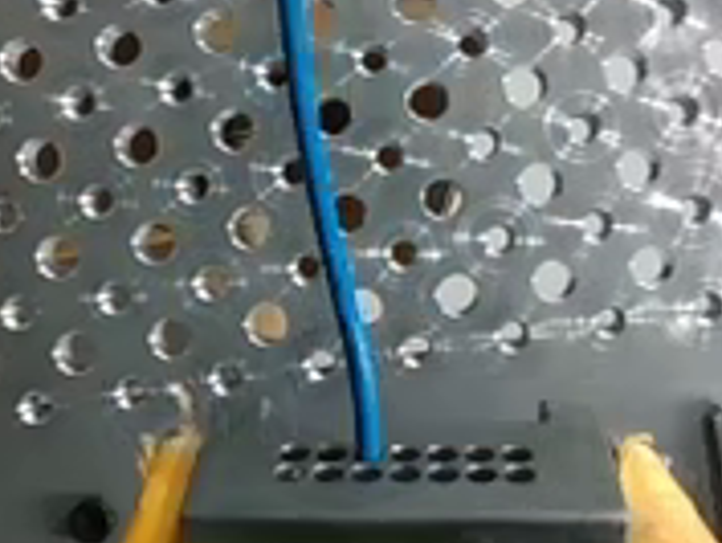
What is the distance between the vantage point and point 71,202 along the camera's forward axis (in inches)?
9.92

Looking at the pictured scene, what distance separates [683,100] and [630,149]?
0.047 feet

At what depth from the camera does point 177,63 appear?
250mm

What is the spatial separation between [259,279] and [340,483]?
0.462ft

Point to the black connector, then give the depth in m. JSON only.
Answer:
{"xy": [405, 500], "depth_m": 0.111}

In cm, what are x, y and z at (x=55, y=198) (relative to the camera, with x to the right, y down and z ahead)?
(-6.2, -1.5, 25.2)

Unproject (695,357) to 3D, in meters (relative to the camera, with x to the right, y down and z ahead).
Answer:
(0.069, 0.018, 0.250)

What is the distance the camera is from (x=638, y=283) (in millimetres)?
250

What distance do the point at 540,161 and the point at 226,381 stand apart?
0.259 ft

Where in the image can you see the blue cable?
(316,140)

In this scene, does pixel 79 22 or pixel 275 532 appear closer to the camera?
pixel 275 532

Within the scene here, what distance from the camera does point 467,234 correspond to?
250 millimetres

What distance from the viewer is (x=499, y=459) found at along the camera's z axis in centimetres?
11.7

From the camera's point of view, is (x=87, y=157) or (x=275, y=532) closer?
(x=275, y=532)

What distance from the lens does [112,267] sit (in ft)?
0.828

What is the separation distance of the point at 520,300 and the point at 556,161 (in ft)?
0.095

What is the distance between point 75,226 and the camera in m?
0.252

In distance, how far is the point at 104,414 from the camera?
0.254 meters

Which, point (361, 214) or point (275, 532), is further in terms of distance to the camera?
point (361, 214)
